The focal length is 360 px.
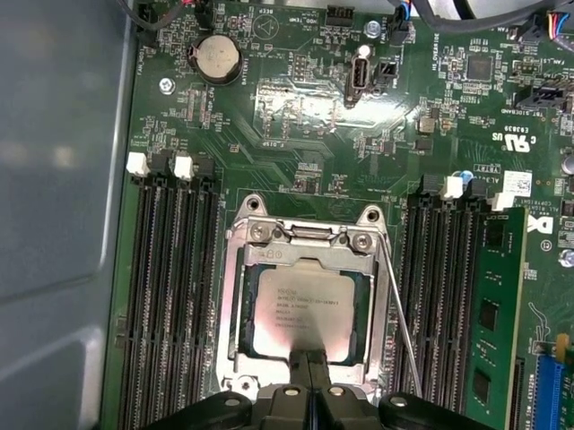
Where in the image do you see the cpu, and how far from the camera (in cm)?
(302,308), 15.7 cm

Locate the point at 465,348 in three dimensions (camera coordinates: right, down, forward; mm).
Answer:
(82, 59, 160)

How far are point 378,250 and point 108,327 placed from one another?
131 millimetres

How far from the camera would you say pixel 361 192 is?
16.6 centimetres

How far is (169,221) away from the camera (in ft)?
0.536

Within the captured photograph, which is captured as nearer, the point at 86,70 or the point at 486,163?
the point at 86,70

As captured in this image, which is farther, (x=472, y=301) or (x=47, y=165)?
(x=472, y=301)

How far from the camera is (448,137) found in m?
0.166

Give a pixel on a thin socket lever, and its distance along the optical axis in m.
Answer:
[401, 313], 0.163 m

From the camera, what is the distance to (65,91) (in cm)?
12.6

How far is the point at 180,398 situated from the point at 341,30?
18.9 cm

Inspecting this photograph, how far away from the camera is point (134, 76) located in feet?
0.555

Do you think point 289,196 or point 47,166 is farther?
point 289,196

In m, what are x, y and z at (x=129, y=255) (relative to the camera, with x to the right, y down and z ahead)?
(-0.072, 0.017, 0.165)

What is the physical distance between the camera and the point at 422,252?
0.162 meters

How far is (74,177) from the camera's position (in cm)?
13.5

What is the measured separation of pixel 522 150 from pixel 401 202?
0.204ft

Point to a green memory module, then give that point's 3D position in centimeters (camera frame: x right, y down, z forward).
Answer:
(493,313), at (8.5, 3.9, 14.4)

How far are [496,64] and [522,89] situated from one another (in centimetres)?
1.7

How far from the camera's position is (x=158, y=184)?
15.5 cm
